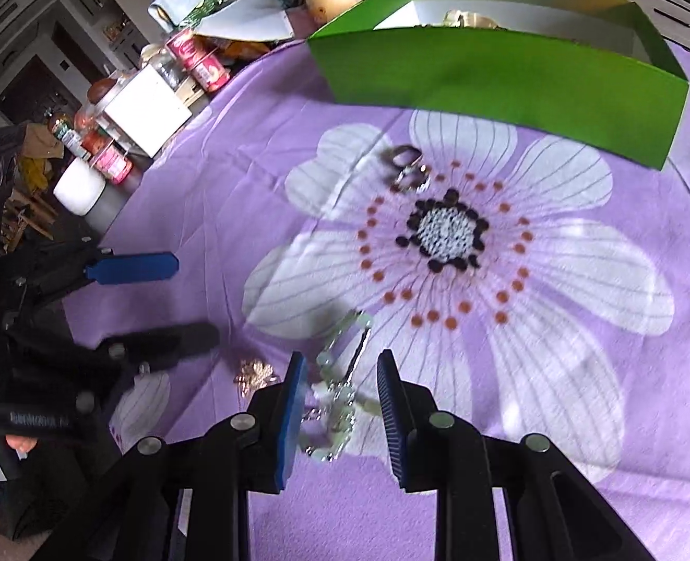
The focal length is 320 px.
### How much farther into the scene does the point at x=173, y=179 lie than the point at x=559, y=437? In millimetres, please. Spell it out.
two hundred seventeen millimetres

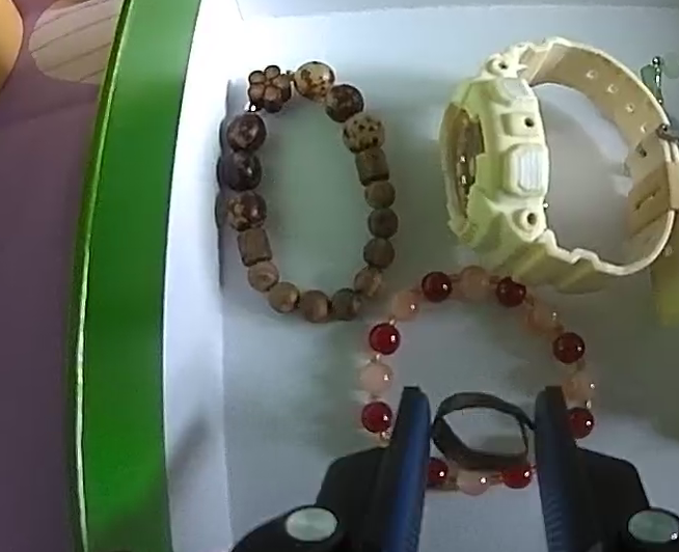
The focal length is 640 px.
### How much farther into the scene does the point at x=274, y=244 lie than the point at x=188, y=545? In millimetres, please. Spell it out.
forty-five millimetres

